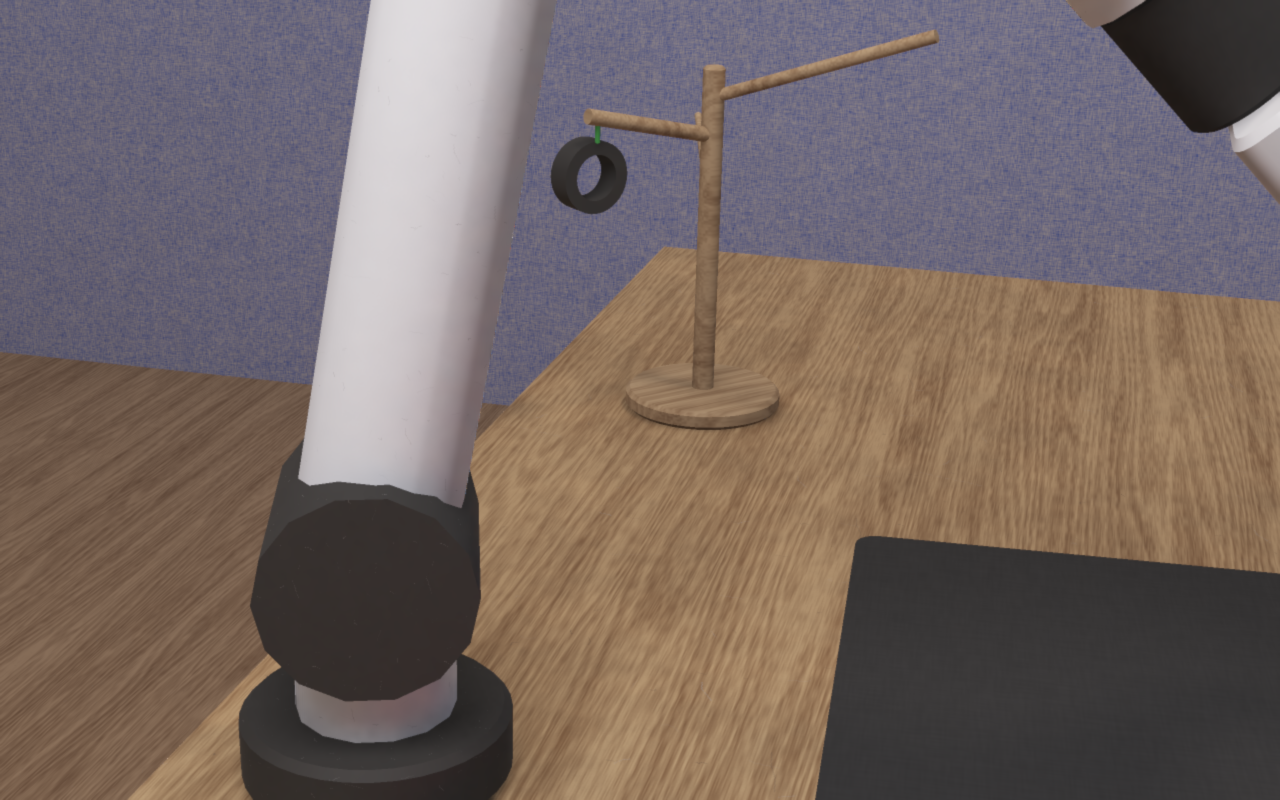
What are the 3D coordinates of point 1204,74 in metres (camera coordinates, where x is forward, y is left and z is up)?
(0.753, -0.242, 0.139)

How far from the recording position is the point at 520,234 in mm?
3842

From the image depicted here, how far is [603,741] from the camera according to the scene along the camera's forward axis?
0.86m

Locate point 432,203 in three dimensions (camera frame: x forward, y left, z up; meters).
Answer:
(0.708, 0.084, 0.079)

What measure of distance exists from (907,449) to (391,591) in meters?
0.57

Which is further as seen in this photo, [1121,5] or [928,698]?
[928,698]

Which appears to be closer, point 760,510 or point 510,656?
point 510,656

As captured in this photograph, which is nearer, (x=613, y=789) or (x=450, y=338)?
(x=450, y=338)

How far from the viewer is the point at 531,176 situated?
379.2 centimetres

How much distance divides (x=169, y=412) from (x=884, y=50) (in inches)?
117.82

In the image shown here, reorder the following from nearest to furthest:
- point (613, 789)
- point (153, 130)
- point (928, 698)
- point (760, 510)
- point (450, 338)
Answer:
point (450, 338)
point (613, 789)
point (928, 698)
point (760, 510)
point (153, 130)

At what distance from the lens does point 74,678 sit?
2775 mm

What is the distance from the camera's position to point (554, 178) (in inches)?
47.29

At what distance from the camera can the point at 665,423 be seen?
1.27 metres

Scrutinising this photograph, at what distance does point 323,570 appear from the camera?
74.2 centimetres

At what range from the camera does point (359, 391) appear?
737 millimetres

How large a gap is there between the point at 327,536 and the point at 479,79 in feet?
0.66

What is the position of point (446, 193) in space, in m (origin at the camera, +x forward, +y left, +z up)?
(0.708, 0.078, 0.083)

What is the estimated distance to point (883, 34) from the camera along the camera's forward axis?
3.52 m

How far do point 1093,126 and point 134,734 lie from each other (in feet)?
7.00

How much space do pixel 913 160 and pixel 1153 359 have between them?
2.20 m

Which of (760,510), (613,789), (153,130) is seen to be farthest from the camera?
(153,130)

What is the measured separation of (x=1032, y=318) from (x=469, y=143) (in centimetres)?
93.4
